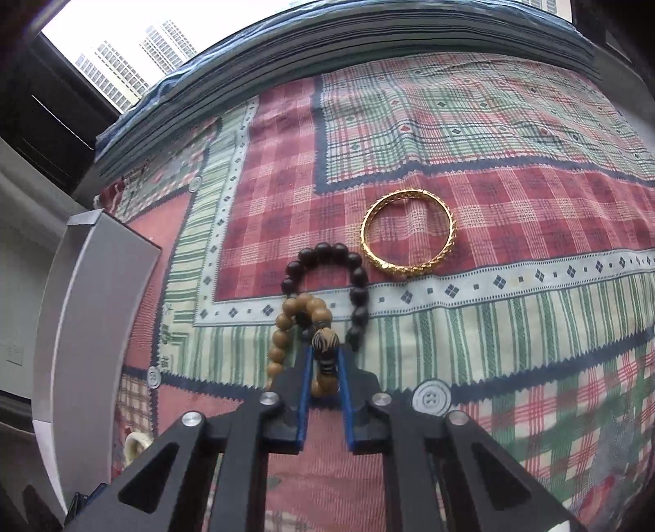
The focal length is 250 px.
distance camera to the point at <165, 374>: 197 mm
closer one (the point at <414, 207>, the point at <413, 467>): the point at <413, 467>
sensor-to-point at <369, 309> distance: 159 mm
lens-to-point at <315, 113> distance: 253 mm
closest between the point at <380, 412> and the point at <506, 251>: the point at <380, 412>
